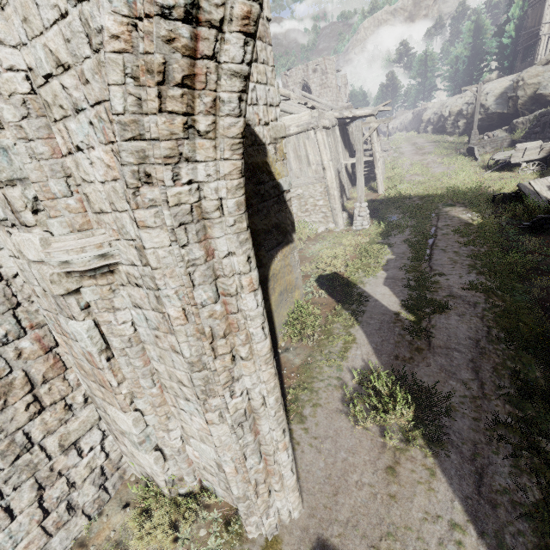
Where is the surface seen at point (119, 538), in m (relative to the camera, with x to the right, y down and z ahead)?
(-2.69, 4.55, 4.75)

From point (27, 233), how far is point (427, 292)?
921 cm

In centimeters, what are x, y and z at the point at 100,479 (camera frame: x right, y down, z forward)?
(-325, 381, 514)

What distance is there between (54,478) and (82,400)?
1.21 meters

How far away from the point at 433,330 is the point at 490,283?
2.83m

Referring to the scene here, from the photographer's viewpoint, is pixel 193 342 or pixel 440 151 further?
pixel 440 151

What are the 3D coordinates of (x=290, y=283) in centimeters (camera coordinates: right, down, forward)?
(47, 24, 821)

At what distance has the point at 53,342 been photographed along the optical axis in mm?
4324

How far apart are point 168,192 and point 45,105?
1.80 m

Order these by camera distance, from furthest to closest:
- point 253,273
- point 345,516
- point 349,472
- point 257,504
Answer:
1. point 349,472
2. point 345,516
3. point 257,504
4. point 253,273

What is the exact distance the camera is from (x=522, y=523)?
3799 millimetres

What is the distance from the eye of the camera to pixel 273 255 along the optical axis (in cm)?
728

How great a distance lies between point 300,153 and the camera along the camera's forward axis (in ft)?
44.5

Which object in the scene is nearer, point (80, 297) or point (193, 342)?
point (193, 342)

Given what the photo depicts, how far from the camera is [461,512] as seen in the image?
4023 mm

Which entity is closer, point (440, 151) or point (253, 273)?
point (253, 273)

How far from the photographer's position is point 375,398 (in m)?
5.41

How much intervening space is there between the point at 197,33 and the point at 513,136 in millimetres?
31181

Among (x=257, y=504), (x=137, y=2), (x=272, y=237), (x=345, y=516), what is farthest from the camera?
(x=272, y=237)

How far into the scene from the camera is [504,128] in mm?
25594

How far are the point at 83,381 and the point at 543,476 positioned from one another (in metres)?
7.45

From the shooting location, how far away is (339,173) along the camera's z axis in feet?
52.3

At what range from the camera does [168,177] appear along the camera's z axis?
2.09 metres
